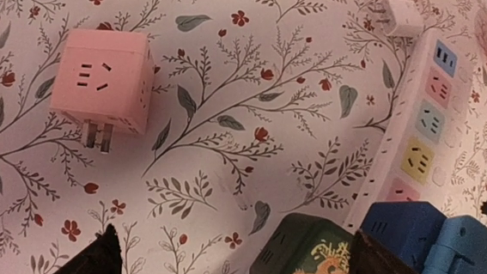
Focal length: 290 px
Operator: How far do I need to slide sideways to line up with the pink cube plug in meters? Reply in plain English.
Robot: Just about 0.083 meters left.
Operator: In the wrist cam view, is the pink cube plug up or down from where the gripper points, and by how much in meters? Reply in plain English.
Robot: Target offset 0.027 meters up.
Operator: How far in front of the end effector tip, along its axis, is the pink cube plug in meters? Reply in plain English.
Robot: Estimated 0.099 meters.
